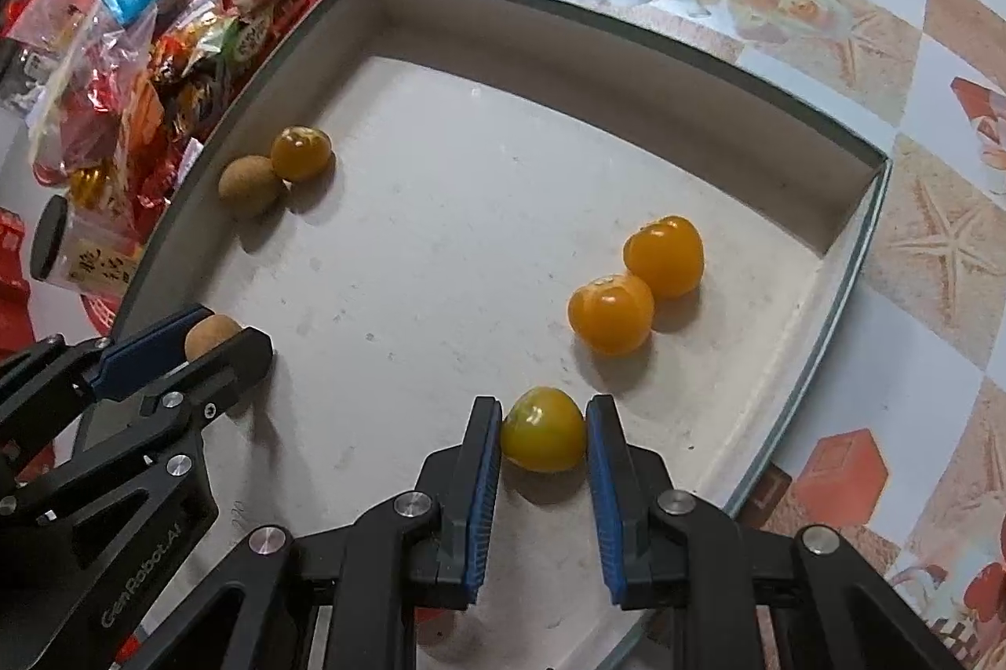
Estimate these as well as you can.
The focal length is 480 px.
Working up from the photo's lower edge, would the yellow tomato seen at (611, 312) be met later than the yellow-green fruit seen at (545, 429)?
A. no B. yes

B.

Scanning this photo from bottom to top, which do you reach first, the yellow-green fruit seen at (545, 429) or the yellow tomato seen at (611, 312)?
A. the yellow-green fruit B. the yellow tomato

A.

